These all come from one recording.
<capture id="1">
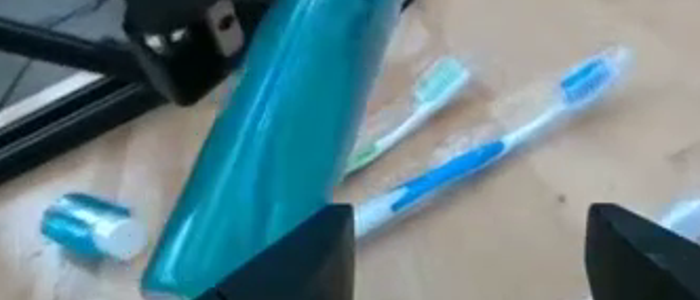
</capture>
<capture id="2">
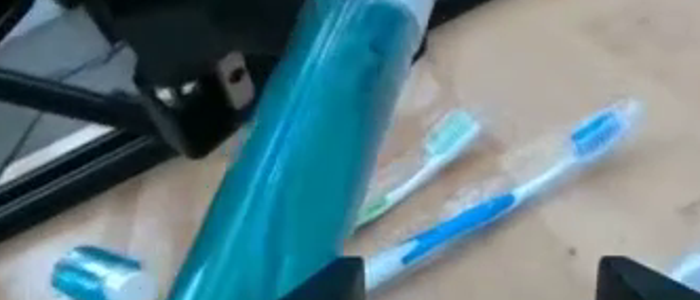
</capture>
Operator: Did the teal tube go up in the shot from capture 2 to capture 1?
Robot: Yes.
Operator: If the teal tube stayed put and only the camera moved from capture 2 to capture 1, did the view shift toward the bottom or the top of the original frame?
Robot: The bottom.
